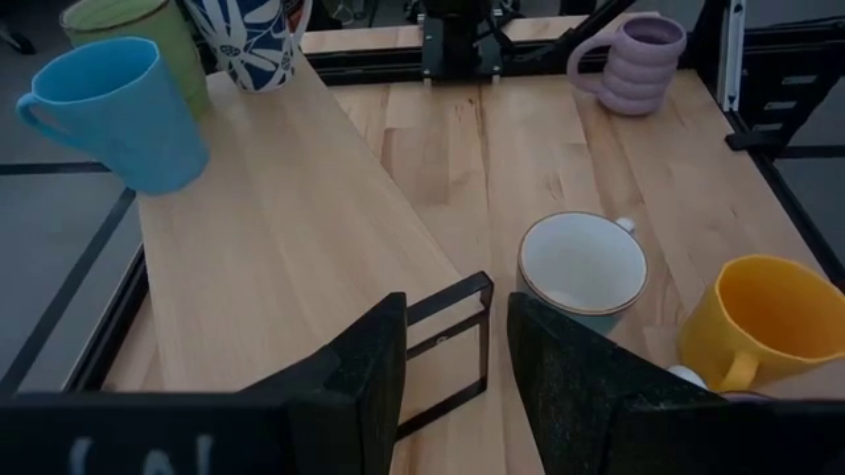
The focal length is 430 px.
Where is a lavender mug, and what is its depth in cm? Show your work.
Pixel: (647, 44)
Edges: (585, 42), (671, 77)
Span in pixels = √((671 − 585)² + (77 − 42)²) = 93 px
Actual span ≈ 11.8 cm
Distance from the camera = focal length × actual span ÷ span in pixels = 430 × 11.8 ÷ 93 = 54.6 cm
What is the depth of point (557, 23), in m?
0.757
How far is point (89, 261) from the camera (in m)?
1.558
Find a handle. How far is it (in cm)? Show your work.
Pixel: (741, 375)
Edges: (732, 390), (750, 354)
Span in pixels = √((750 − 732)² + (390 − 354)²) = 40 px
Actual span ≈ 2.8 cm
Distance from the camera = focal length × actual span ÷ span in pixels = 430 × 2.8 ÷ 40 = 30.1 cm
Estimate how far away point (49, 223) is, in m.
1.690
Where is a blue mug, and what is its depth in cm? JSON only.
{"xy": [107, 96], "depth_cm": 28.2}
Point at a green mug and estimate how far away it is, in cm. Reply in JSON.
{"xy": [160, 24], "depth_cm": 35.9}
